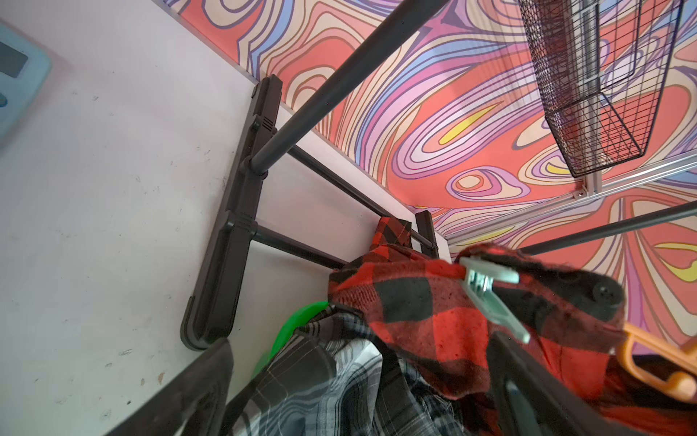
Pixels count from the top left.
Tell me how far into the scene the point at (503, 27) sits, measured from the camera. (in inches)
Its depth is about 16.2 in.
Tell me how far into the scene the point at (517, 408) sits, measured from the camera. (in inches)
Its depth is about 3.0 in.
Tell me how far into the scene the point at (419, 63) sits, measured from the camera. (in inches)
Its depth is about 18.0 in.
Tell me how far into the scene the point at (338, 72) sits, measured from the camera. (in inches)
Its depth is about 8.7 in.
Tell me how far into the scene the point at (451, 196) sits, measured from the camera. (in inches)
Its depth is about 30.4 in.
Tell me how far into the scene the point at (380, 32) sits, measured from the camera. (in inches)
Its depth is about 7.6 in.
